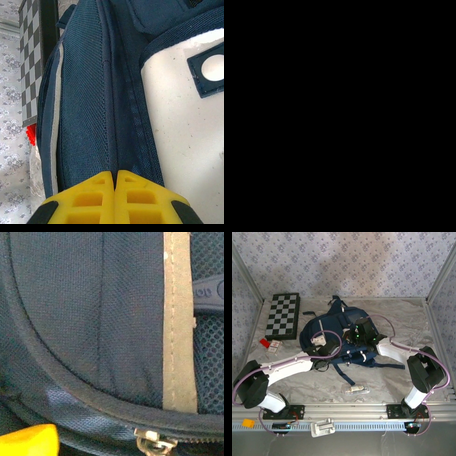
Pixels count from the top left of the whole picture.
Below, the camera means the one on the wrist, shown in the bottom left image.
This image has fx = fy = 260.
Query: How do I reposition the tool tip sideways and up or down so it's aimed at the student bag located at 69,282?
Result: 1.0 inches to the left and 2.0 inches up.
Query: How far in front of the tool tip does the student bag located at 69,282 sit along the approach axis, ignoring sideways offset?
Result: About 0.9 inches, forward only.
